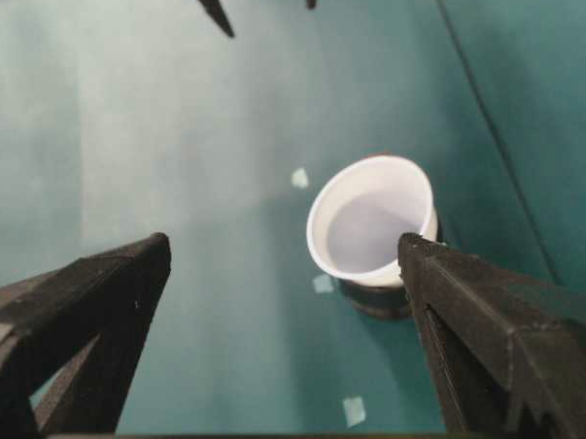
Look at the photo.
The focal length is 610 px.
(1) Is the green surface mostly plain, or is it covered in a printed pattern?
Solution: It is mostly plain, with a few small pale patches on it.
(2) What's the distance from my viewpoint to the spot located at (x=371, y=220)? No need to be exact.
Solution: around 403 millimeters
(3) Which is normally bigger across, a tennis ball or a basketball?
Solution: A basketball is normally much bigger across than a tennis ball.
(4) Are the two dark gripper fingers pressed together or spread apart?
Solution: They are spread apart, with a wide gap between them.
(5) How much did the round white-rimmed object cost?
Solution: The photo can't tell us what it cost.
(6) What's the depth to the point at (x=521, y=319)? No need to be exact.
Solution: around 71 millimeters
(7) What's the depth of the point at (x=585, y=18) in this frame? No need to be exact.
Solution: around 503 millimeters
